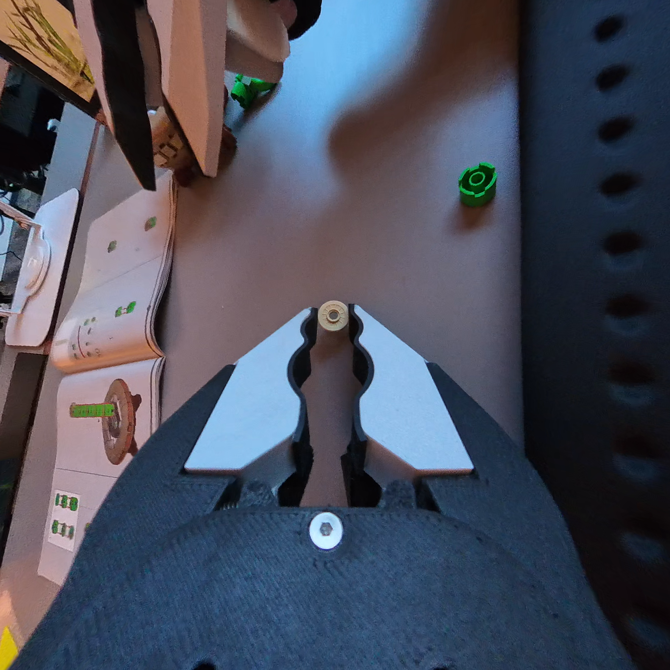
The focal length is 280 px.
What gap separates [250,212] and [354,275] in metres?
0.111

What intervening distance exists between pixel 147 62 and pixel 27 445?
0.456 metres

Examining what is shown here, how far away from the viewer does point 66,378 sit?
0.307m

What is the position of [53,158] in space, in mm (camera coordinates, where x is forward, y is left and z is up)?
(481, 481, 301)

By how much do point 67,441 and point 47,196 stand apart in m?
0.427

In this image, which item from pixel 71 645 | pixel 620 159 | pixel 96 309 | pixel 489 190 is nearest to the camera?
pixel 71 645

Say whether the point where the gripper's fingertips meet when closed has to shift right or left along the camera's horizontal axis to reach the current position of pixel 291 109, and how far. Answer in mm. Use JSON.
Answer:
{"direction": "left", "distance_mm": 33}

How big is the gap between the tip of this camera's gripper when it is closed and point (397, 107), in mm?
130

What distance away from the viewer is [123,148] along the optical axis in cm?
12.8

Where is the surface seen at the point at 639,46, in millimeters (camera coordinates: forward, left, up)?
(101, -109, 103)

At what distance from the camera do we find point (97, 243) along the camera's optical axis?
33.9cm

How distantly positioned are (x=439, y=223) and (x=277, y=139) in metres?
0.152

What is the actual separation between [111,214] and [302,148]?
0.277 metres

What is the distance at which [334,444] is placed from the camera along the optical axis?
15.4cm

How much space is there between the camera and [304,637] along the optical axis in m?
0.039

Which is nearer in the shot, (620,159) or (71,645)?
(71,645)

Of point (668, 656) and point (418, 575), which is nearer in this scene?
point (418, 575)

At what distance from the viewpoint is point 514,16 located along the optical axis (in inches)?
5.70

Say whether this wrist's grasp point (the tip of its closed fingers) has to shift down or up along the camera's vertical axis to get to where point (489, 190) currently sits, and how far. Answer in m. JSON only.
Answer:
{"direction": "up", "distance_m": 0.052}

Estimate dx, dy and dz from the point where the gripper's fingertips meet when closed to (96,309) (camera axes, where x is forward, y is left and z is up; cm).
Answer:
(13.6, 24.5, 1.2)

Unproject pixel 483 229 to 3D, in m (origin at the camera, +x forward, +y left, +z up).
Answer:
(0.135, -0.072, 0.051)

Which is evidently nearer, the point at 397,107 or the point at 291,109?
the point at 397,107

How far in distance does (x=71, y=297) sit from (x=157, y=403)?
244mm

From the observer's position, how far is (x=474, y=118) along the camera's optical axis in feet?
0.481

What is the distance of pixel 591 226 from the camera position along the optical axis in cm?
9.9

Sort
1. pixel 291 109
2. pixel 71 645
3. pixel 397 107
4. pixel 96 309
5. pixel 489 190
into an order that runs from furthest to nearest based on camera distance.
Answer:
pixel 96 309
pixel 291 109
pixel 397 107
pixel 489 190
pixel 71 645

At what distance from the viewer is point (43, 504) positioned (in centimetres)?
29.6
